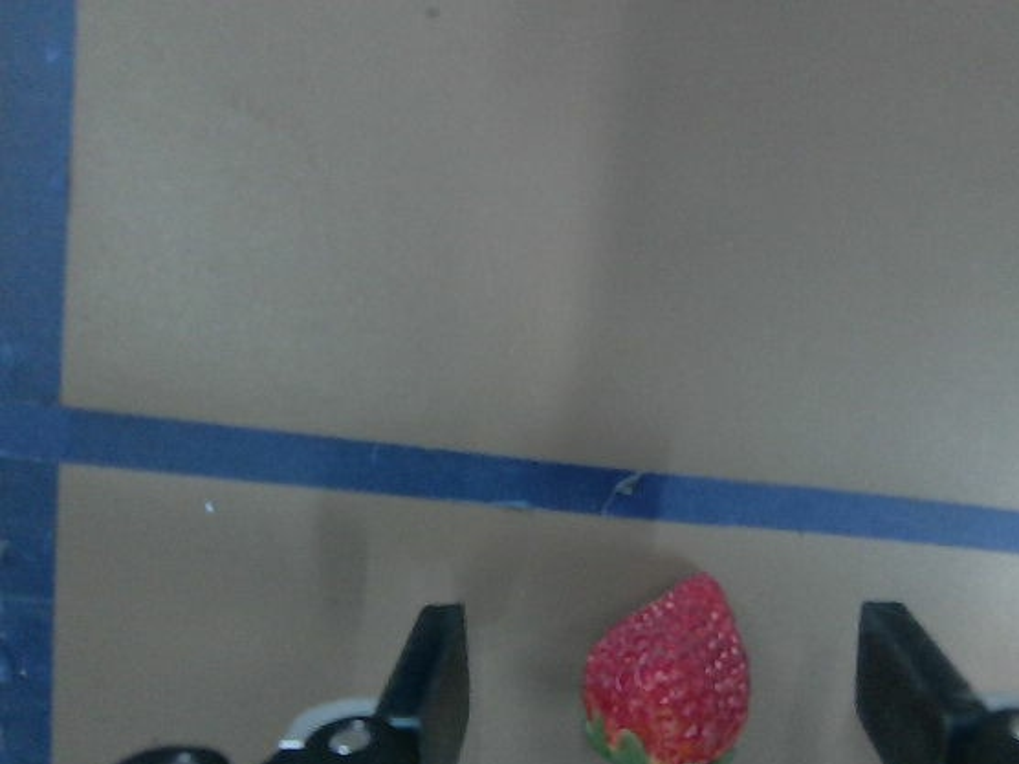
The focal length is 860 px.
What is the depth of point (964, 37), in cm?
14.9
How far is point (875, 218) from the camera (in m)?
0.16
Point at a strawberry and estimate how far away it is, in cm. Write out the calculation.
Location: (666, 678)
Edge pixels: (594, 746), (743, 648)
Size in pixels = √((743 - 594)² + (746 - 648)²) = 178 px
Real size ≈ 3.2 cm
Depth = focal length · real size / size in pixels = 860 · 3.2 / 178 = 15.5 cm
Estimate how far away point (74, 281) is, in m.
0.13
